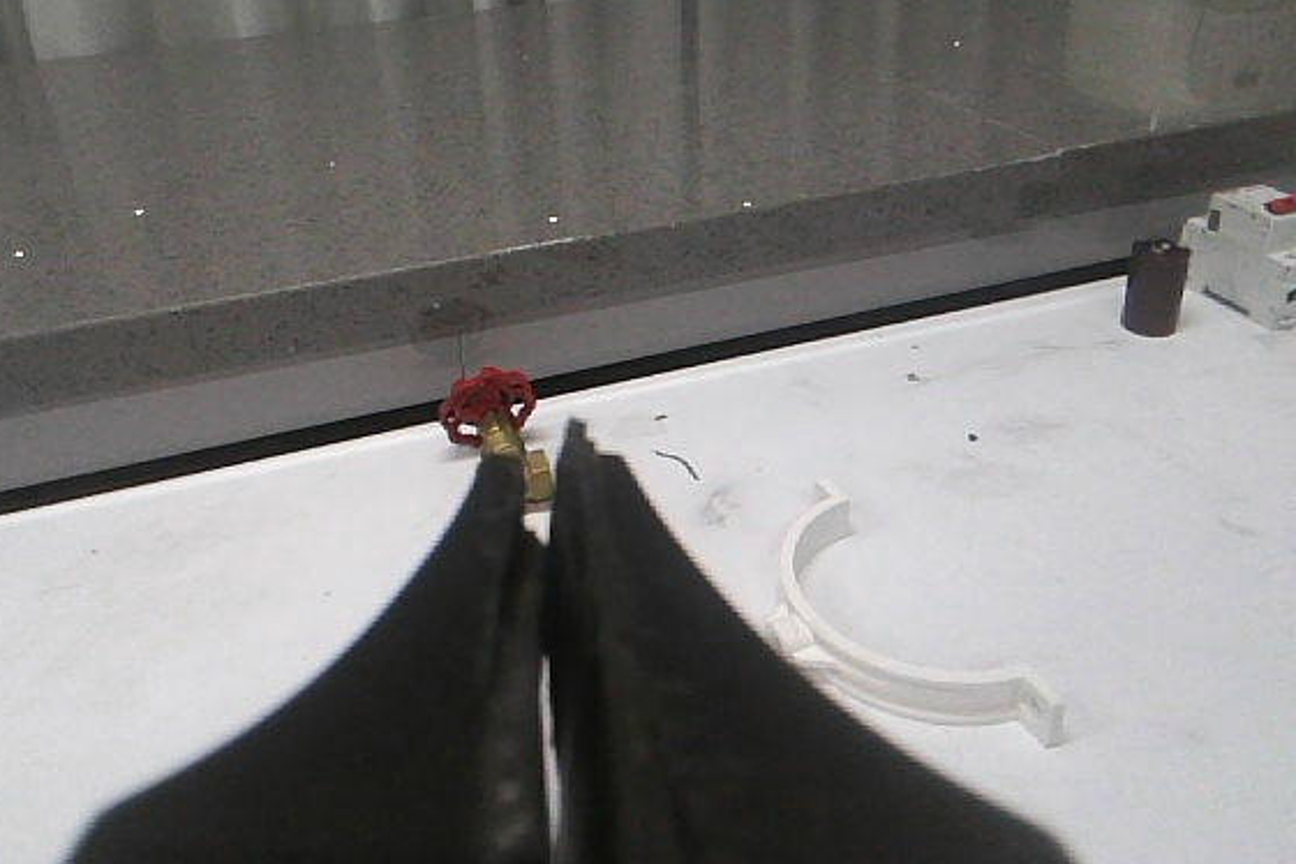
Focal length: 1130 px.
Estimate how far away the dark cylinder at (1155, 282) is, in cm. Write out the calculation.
True span ≈ 5.8 cm
Edges: (1148, 336), (1162, 238)
Span in pixels = sqrt((1162 - 1148)^2 + (336 - 238)^2) = 99 px
Distance from the camera = focal length * true span / span in pixels = 1130 * 5.8 / 99 = 66.2 cm
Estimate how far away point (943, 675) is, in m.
0.42
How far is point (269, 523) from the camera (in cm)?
56.3
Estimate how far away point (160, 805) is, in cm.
6.1
